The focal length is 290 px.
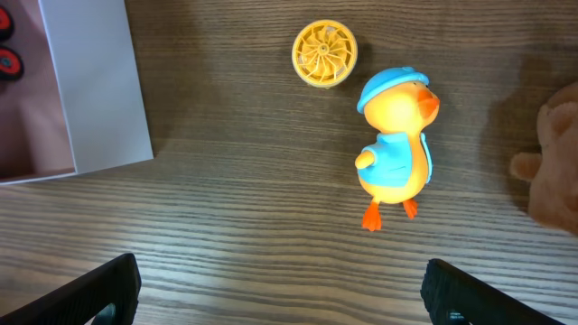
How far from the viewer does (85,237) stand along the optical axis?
32.1 cm

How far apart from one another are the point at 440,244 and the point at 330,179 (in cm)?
11.3

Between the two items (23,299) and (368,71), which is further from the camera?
(23,299)

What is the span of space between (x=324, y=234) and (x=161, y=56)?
230 millimetres

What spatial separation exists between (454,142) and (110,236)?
1.161ft

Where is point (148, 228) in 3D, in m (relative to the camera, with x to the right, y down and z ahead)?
(-0.144, 0.071, 0.306)

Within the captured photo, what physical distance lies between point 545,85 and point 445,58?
0.260ft

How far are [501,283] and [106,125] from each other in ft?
1.209

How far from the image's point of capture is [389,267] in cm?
27.1

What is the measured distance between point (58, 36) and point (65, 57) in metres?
0.015

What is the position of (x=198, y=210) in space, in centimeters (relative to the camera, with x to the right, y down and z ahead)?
(-8.8, 5.0, 29.4)

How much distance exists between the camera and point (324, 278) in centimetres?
28.3

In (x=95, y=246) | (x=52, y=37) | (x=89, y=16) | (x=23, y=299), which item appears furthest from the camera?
(x=23, y=299)

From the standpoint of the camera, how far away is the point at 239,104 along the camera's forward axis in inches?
10.74

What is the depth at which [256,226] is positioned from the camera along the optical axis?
28.6cm

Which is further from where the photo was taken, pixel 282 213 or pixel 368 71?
pixel 282 213

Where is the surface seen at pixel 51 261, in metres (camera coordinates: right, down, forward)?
(-0.268, 0.114, 0.332)

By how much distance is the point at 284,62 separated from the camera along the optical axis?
261mm

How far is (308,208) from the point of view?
0.905 feet

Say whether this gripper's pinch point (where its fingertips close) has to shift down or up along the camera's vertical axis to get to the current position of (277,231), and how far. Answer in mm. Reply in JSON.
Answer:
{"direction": "down", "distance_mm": 33}

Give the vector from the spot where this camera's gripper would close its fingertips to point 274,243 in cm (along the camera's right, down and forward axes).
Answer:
(-1.2, 4.5, 19.1)

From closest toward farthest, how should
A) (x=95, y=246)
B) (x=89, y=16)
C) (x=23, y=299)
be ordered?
1. (x=89, y=16)
2. (x=95, y=246)
3. (x=23, y=299)

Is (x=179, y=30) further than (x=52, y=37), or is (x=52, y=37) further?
(x=179, y=30)

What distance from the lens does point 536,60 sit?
231 mm

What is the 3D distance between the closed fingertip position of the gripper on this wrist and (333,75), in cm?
17.8

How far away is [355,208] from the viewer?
0.883ft

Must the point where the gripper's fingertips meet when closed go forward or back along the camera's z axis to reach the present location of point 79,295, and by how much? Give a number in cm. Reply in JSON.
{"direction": "back", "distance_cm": 2.7}
